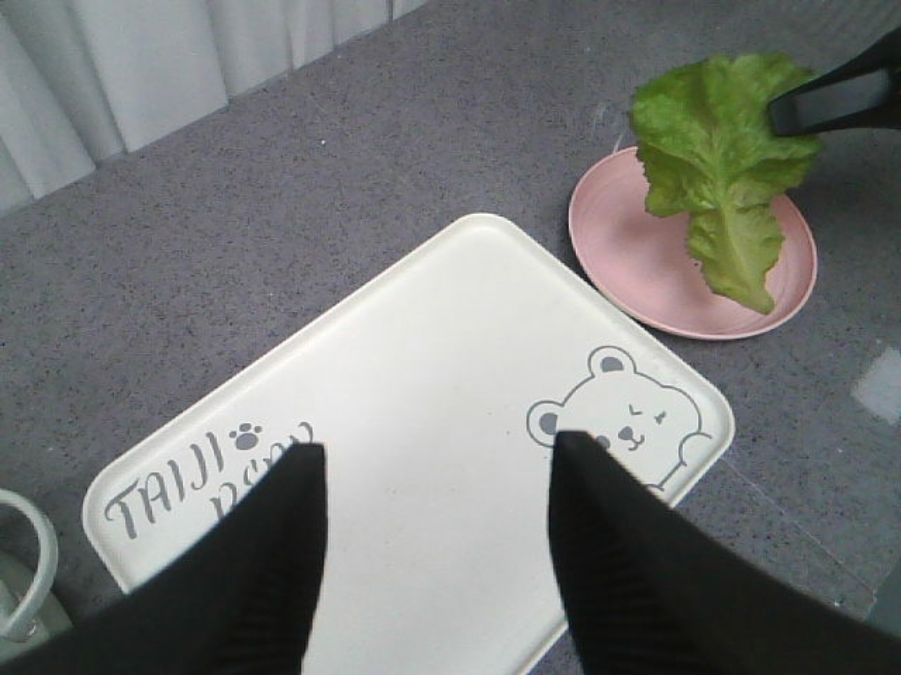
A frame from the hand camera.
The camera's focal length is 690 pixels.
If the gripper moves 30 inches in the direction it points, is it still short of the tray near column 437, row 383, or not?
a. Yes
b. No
b. No
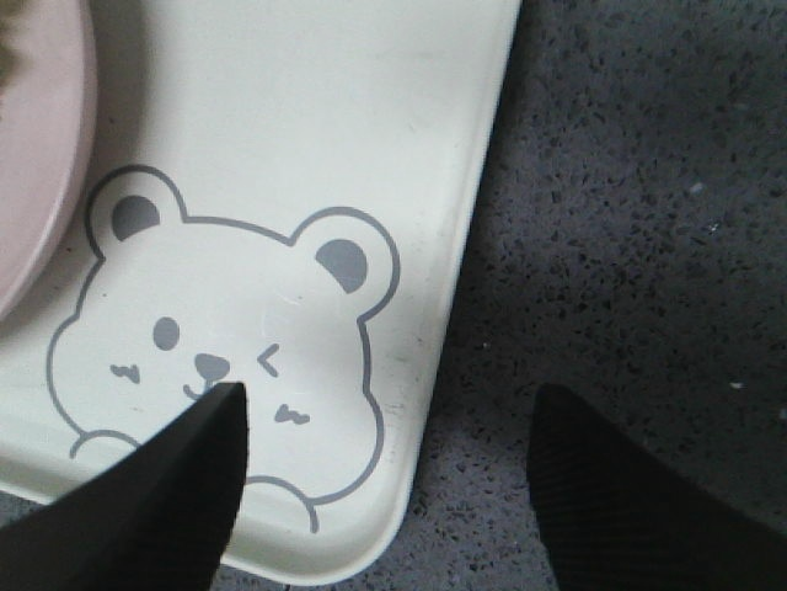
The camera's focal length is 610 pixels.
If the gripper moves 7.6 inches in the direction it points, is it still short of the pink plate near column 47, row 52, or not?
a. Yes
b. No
b. No
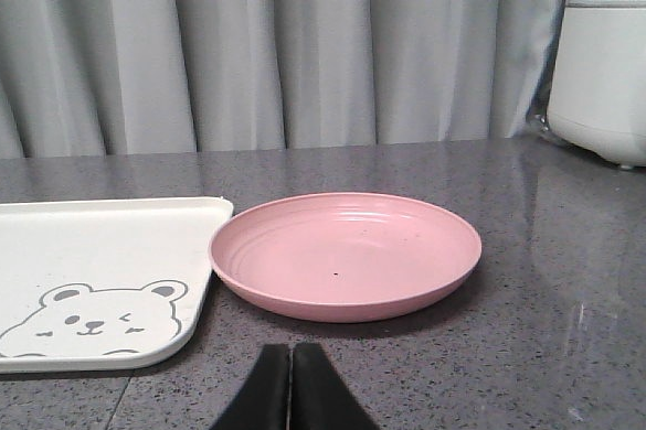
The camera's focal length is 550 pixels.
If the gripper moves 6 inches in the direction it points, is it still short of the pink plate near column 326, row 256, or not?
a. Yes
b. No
a. Yes
